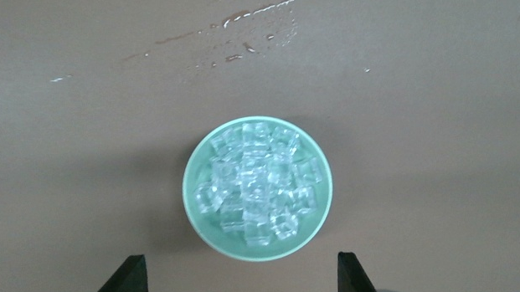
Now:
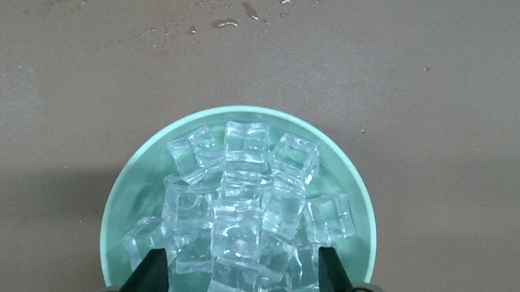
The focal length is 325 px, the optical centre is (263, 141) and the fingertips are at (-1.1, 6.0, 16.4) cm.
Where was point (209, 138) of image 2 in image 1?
[234, 134]
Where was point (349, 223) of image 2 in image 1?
[319, 174]
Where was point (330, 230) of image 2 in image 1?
[307, 180]
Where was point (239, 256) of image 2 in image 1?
[258, 198]
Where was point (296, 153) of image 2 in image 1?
[285, 137]
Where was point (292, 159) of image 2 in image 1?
[283, 140]
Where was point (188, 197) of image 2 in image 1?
[226, 168]
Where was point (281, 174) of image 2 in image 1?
[277, 150]
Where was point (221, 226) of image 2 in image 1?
[246, 182]
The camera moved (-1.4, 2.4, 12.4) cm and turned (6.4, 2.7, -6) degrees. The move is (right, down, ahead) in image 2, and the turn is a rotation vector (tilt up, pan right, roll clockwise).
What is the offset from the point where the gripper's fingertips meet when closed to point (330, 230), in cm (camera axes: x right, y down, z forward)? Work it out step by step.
Match in image 1: (307, 180)
Lens distortion: small
With the camera's turn undone = (307, 180) rotated by (-6.4, -2.7, 6) degrees = (286, 221)
Disparity in x = 286 - 330 = -44 px
Pixels from centre = 286 - 263 = 23 px
Depth = (focal length * move right - pixels from centre * move ahead) / disparity = (325 * (-1.4) - 23 * 12.4) / (-44) = (-455 - 285.2) / (-44) = -740.2 / (-44) = 16.8 cm
Right of the camera = (x - centre x) * depth / focal length = (330 - 263) * 16.8 / 325 = 3.5 cm
Down from the camera = (y - centre y) * depth / focal length = (230 - 141) * 16.8 / 325 = 4.6 cm
Offset = (right, down, depth) - fingertips = (3.5, 4.6, 16.8) - (-1.1, 6.0, 16.4) = (4.6, -1.4, 0.4) cm
Between the fingers? maybe
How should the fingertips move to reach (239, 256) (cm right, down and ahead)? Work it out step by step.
Match in image 1: (258, 198)
Lens distortion: small, but the shift is too small to rely on once the turn is undone
Depth: about 17.0 cm
Right of the camera = (x - centre x) * depth / focal length = (239 - 263) * 17.0 / 325 = -1.3 cm
Down from the camera = (y - centre y) * depth / focal length = (256 - 141) * 17.0 / 325 = 6.0 cm
Offset = (right, down, depth) - fingertips = (-1.3, 6.0, 17.0) - (-1.1, 6.0, 16.4) = (-0.2, 0.0, 0.6) cm
Between the fingers? maybe
